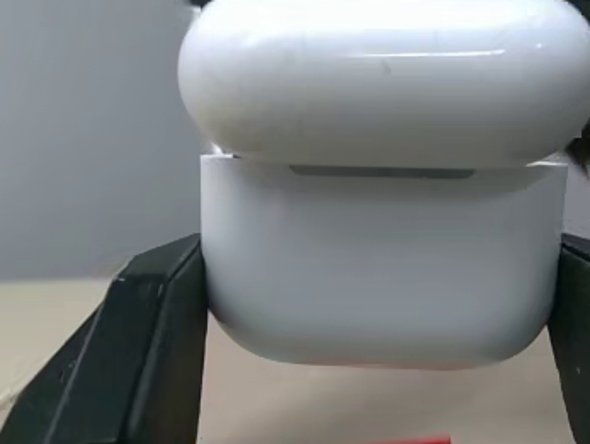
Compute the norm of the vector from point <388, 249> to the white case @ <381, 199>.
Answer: distance from point <388, 249> to the white case @ <381, 199> is roughly 0.6 cm
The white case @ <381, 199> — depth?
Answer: The depth of the white case @ <381, 199> is 8.6 cm.
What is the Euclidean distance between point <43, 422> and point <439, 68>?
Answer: The 3D distance between point <43, 422> and point <439, 68> comes to 5.4 cm.
